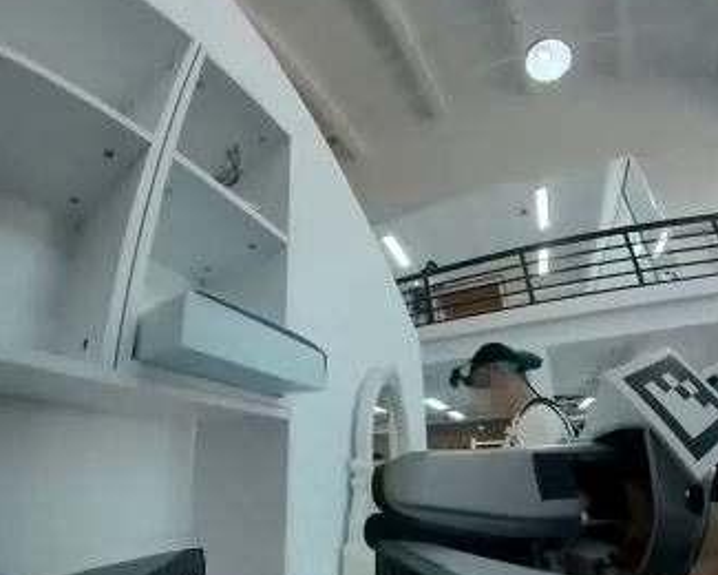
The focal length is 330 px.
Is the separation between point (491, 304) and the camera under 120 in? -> no
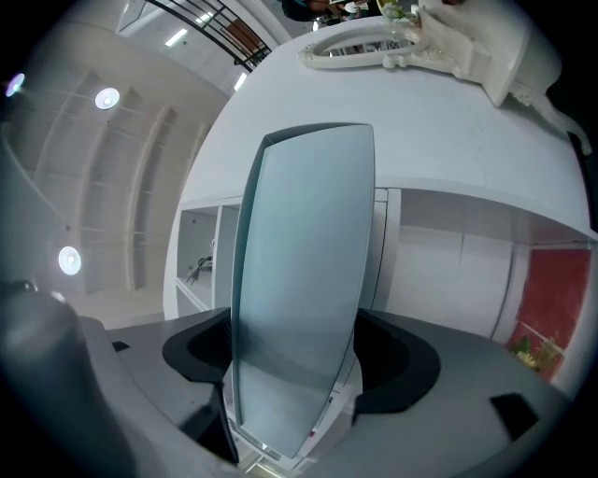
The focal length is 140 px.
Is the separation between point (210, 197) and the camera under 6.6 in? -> no
